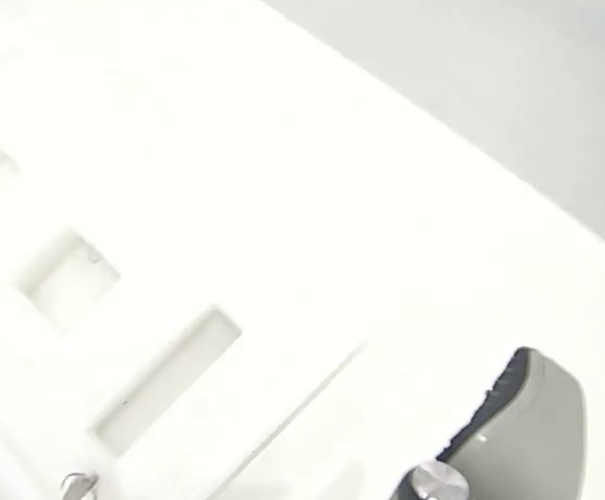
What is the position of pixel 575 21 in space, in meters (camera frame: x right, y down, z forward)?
(0.520, -0.438, 1.211)

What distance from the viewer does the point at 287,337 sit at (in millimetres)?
277

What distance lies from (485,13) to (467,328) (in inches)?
41.60

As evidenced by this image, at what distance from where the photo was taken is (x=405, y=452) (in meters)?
0.290

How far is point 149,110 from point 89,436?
0.703ft

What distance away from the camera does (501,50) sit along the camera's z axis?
1.174 meters

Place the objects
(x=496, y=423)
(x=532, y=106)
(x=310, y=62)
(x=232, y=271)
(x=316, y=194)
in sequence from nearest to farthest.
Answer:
(x=496, y=423)
(x=232, y=271)
(x=316, y=194)
(x=310, y=62)
(x=532, y=106)

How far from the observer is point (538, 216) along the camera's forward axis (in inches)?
13.48

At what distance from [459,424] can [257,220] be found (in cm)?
16.4

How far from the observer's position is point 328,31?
46.20 inches

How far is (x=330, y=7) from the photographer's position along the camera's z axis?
3.934 feet

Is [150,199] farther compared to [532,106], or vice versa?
[532,106]

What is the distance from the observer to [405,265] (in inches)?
12.86

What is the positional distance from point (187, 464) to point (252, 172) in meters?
0.184

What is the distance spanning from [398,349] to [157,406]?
14.0 centimetres

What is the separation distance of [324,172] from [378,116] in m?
0.051

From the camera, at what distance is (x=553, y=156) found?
1.088 metres

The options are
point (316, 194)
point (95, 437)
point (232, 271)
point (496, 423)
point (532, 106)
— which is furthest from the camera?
point (532, 106)

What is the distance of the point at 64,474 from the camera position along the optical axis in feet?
0.784

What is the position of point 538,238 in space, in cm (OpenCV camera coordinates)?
(13.1, -0.4, 33.8)

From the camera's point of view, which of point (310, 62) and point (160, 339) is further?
point (310, 62)

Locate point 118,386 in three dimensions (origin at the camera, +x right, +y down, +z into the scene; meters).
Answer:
(-0.099, 0.073, 0.261)

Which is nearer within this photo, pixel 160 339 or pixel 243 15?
pixel 160 339
